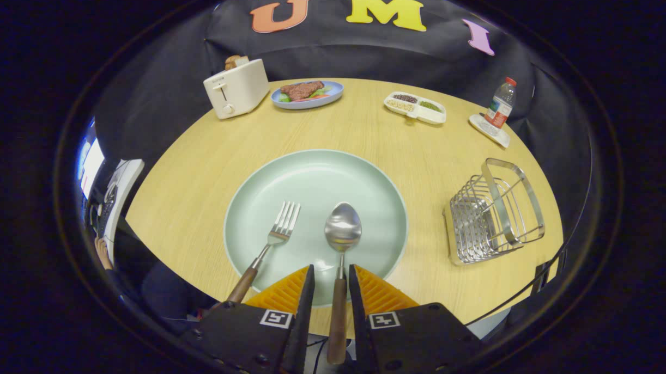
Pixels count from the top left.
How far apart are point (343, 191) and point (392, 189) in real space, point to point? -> ~59 mm
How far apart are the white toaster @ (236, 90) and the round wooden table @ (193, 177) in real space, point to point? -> ~252 mm
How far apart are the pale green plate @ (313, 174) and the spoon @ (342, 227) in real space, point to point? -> ~92 mm
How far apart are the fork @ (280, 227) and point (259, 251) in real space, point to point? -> ~40 mm
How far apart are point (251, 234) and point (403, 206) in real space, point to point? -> ~175 mm
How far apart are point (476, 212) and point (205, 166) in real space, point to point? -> ~464 mm
